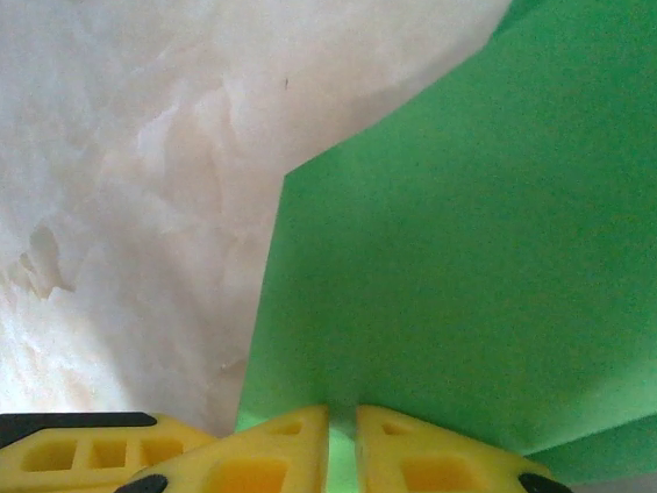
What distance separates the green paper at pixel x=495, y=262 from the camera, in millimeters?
About 67 millimeters.
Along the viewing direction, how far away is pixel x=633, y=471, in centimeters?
About 6.2 centimeters.
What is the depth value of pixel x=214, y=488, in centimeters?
Approximately 6.5 centimeters.
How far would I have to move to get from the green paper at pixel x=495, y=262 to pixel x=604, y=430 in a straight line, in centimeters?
2.8 centimeters
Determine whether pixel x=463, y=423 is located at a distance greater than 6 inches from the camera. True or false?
False
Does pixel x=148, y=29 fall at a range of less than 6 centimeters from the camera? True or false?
False
